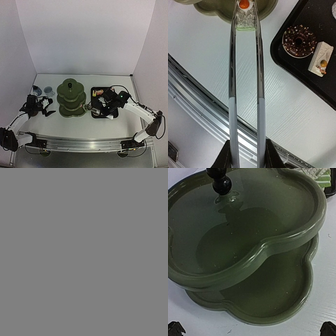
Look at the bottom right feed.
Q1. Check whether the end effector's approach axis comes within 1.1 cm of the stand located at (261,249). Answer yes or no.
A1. no

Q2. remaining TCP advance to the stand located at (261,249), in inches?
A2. ~2.8 in

